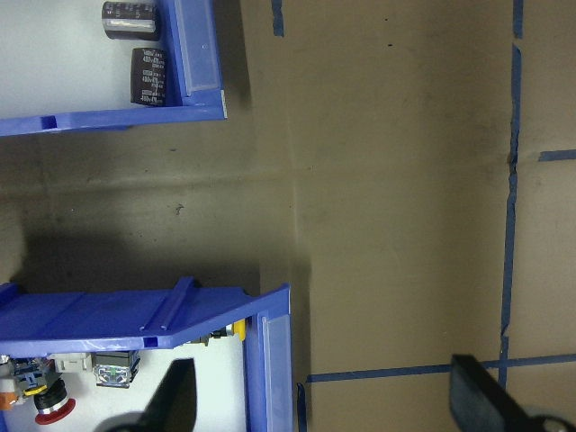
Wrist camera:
Farther one, pixel (328, 284) or pixel (83, 31)? pixel (328, 284)
Is pixel (324, 258) less than 280 millimeters from the camera? Reply YES or NO. NO
Give the depth of pixel (226, 330) relative to the camera. around 399 millimeters
Estimate how far from the lens pixel (137, 398) is. around 452 millimeters
is pixel (476, 228) closer than 600 millimeters to the camera
Reply YES or NO. YES
Give an estimate of the distance between pixel (294, 106) and pixel (226, 330). around 231 millimeters
How far apart, point to point, are pixel (83, 31) and pixel (328, 284)? around 350 millimeters
Give me the depth of pixel (294, 106). around 420 millimeters
